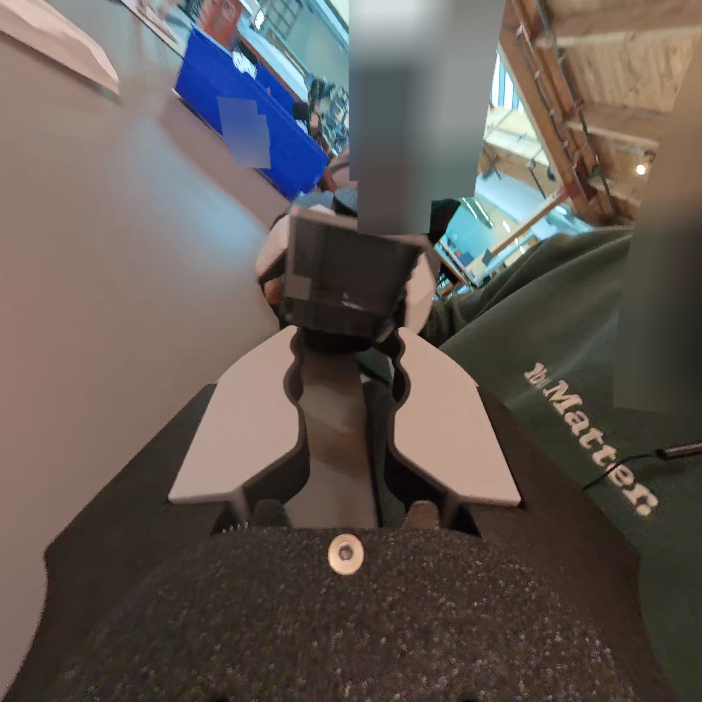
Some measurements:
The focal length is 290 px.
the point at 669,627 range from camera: 6 in
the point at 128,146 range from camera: 12 in
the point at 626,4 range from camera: 115 in
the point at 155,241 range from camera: 10 in
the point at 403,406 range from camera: 3 in
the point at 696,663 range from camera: 5 in
